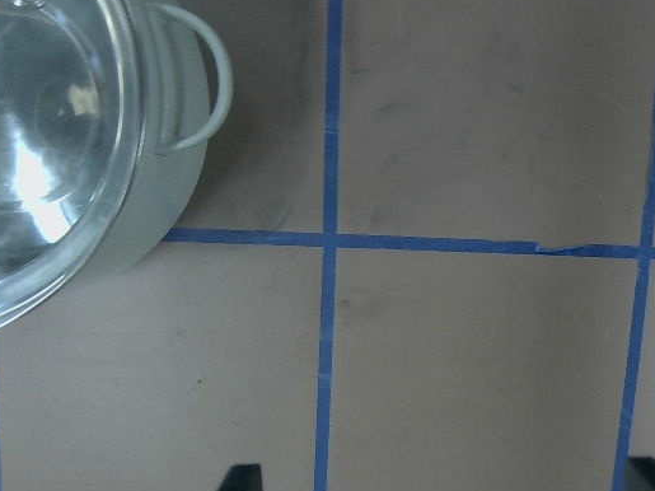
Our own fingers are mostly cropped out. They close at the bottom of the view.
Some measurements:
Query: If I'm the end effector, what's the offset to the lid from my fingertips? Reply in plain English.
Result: Estimate: 0.212 metres to the left, 0.151 metres up and 0.208 metres forward.
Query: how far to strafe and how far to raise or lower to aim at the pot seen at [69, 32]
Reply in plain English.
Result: 0.201 metres to the left and 0.171 metres up, then it's aligned.
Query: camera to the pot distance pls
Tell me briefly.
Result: 0.341 metres or so.
